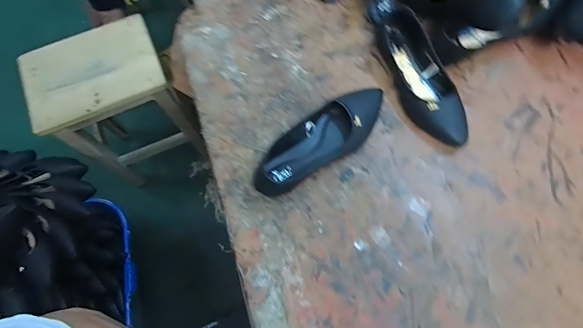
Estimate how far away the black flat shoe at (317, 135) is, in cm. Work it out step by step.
Edges: (253, 181), (382, 101)
Real span parallel to the image plane ≈ 23.2 cm
Apparent span = sqrt((382 - 253)^2 + (181 - 101)^2) = 152 px
Focal length ≈ 340 px
Distance = focal length * real span / apparent span = 340 * 23.2 / 152 = 51.9 cm
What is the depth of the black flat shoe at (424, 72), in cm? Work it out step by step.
Edges: (389, 0), (449, 145)
Real span parallel to the image plane ≈ 25.1 cm
Apparent span = sqrt((449 - 389)^2 + (145 - 0)^2) = 157 px
Distance = focal length * real span / apparent span = 340 * 25.1 / 157 = 54.4 cm
